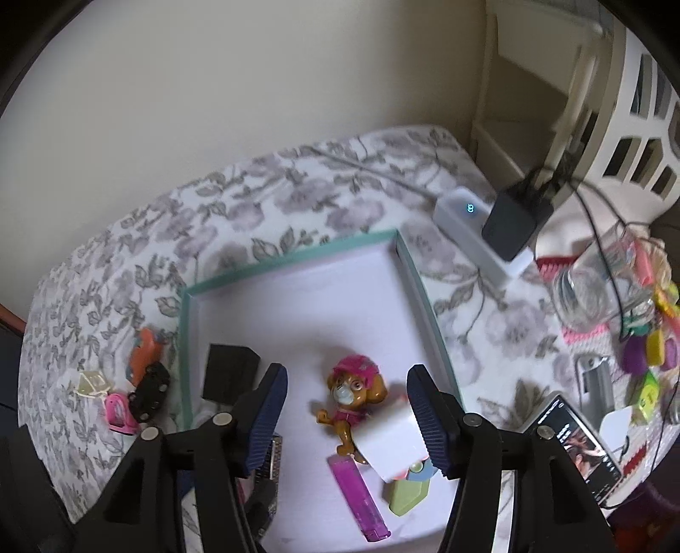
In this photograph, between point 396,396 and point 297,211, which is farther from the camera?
point 297,211

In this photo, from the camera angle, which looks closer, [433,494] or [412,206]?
[433,494]

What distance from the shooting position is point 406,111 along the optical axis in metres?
0.356

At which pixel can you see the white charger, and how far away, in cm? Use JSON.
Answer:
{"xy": [391, 438], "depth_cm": 14.5}

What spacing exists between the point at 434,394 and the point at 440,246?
0.206m

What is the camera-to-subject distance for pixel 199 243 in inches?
12.04

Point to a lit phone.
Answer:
(574, 443)

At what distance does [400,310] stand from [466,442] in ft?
0.565

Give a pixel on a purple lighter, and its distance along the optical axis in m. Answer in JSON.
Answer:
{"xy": [357, 494], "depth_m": 0.165}

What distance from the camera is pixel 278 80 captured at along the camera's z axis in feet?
0.921

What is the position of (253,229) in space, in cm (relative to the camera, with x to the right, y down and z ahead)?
(-11.2, -8.7, 30.1)

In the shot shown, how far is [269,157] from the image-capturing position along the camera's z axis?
0.365 metres

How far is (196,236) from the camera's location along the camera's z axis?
1.024ft

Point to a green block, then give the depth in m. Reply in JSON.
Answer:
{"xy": [404, 489], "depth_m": 0.157}

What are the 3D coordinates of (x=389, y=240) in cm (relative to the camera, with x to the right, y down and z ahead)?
(4.4, -5.8, 24.9)

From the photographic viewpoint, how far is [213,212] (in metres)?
0.328

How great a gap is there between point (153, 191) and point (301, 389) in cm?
46.5

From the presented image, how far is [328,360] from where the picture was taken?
0.733ft

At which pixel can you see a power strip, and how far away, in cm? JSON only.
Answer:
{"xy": [480, 226], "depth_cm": 23.3}

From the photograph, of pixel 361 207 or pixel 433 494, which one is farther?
pixel 361 207

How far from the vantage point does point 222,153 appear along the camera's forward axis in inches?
14.18

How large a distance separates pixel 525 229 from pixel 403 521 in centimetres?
25.9

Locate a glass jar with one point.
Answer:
[587, 289]
